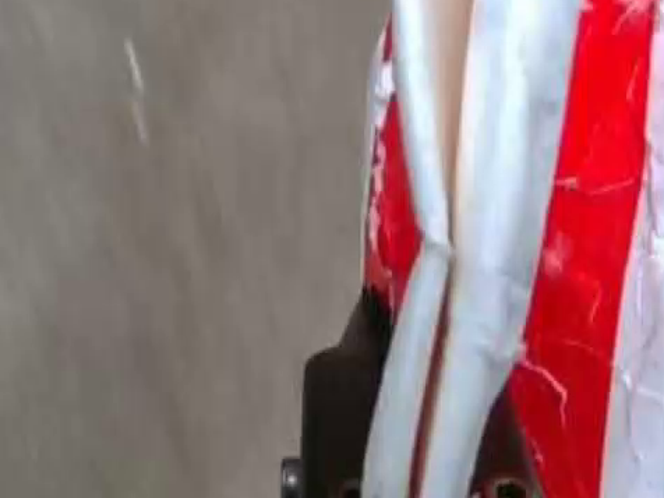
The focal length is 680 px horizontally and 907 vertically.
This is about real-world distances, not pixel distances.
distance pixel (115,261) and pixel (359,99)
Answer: Approximately 0.187 meters.
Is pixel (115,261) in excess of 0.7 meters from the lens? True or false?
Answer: False
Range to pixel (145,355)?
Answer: I'd estimate 0.354 meters.
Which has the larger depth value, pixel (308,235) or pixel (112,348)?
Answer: Pixel (308,235), I'd say.
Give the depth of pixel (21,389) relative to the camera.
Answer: 0.330 meters, roughly.
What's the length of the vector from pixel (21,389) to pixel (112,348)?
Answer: I'd say 0.046 meters.
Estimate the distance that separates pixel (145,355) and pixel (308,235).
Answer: About 0.114 meters.
